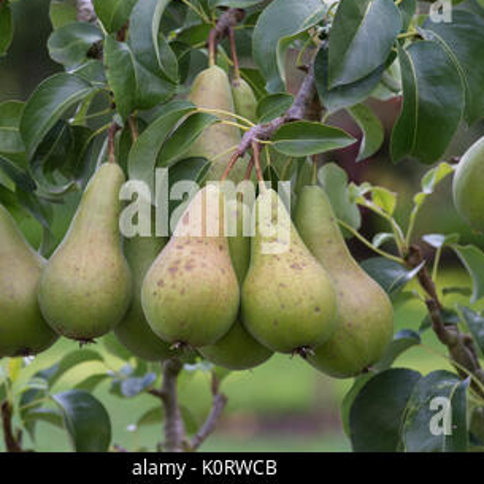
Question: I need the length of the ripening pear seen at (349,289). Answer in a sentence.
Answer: Taking its longest dimension, the ripening pear seen at (349,289) measures about 10.9 cm.

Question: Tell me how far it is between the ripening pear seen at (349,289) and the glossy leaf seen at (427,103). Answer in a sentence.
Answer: The real-world distance between the ripening pear seen at (349,289) and the glossy leaf seen at (427,103) is approximately 11.8 cm.

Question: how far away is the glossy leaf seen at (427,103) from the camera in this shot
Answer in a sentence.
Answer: The glossy leaf seen at (427,103) lies at roughly 84.3 cm from the camera.

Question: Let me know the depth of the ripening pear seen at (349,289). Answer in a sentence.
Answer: The depth of the ripening pear seen at (349,289) is 83.3 cm.

